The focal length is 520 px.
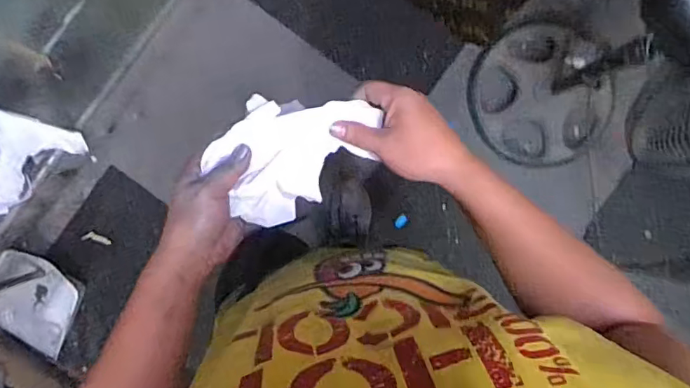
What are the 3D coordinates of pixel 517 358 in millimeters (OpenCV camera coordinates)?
(102, 98, 312)

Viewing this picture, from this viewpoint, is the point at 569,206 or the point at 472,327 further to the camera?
the point at 569,206

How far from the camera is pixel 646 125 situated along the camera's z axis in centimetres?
134.7

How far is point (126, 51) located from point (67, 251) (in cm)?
58.7

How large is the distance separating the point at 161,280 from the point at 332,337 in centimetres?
18.8

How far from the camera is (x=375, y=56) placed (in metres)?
1.600

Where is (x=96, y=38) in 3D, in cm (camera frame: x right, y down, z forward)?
(-56.2, -35.1, 118.6)

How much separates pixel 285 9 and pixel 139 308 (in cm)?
128.2

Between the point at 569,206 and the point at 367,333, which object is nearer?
the point at 367,333

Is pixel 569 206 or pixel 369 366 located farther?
pixel 569 206

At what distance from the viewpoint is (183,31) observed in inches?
56.70

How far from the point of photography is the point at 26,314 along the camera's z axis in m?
1.472

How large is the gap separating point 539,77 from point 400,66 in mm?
401

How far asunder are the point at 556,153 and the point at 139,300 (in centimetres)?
131.0

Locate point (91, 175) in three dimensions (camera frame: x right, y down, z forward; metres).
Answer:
(-0.705, -0.052, 1.457)

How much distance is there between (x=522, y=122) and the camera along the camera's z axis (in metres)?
1.499

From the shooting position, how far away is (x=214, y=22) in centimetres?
149.5

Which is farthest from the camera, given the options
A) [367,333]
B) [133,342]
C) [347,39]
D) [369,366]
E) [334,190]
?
[347,39]

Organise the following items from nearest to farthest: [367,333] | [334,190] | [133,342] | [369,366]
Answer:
[369,366]
[367,333]
[133,342]
[334,190]

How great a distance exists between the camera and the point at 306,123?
1.728 ft

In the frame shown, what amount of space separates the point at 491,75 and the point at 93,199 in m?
1.175

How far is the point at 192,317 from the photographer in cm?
49.2

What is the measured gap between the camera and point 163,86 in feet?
4.787
